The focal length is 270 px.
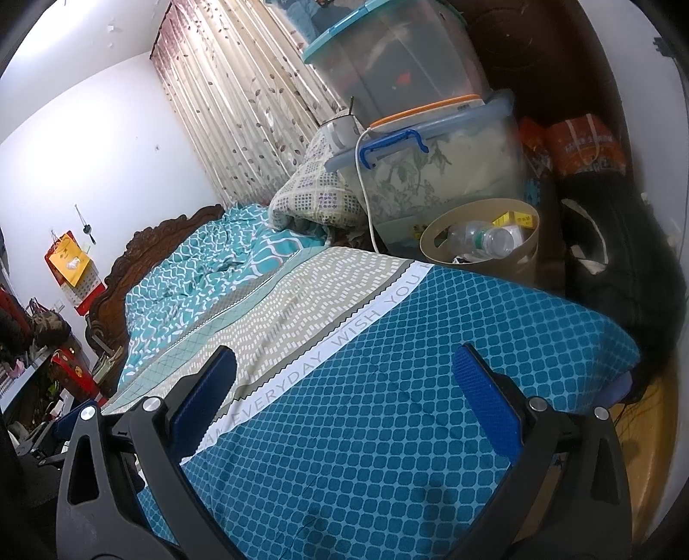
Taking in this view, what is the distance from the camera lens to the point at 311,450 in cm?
19.6

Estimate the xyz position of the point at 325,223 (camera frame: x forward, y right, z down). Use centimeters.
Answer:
(74.3, -5.3, -15.1)

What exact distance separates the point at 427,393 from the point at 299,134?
1.556m

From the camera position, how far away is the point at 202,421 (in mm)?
77

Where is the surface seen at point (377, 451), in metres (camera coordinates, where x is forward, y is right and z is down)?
(0.173, 0.026, 0.134)

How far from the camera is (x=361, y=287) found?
40.8cm

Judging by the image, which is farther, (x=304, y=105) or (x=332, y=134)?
(x=304, y=105)

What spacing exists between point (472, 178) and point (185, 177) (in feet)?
8.459

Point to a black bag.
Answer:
(616, 258)

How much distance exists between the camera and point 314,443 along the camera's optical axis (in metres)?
0.202

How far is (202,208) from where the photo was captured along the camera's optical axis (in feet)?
7.400

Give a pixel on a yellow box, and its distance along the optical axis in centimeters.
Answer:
(519, 219), 34.0 centimeters

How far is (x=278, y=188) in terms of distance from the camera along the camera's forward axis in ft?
5.944

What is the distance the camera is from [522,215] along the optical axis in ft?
1.124

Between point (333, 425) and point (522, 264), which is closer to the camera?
point (333, 425)

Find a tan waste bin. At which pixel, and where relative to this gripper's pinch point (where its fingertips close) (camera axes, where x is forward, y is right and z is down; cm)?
(512, 258), offset (17.5, 22.3, -6.1)

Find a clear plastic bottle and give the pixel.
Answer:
(482, 239)

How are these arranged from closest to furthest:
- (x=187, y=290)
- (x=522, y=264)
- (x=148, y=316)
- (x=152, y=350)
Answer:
1. (x=522, y=264)
2. (x=152, y=350)
3. (x=148, y=316)
4. (x=187, y=290)

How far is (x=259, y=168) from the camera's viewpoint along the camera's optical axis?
1763mm

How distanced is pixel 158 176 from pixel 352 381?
8.738 feet

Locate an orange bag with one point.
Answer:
[581, 146]

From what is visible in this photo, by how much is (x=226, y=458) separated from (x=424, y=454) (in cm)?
20.5
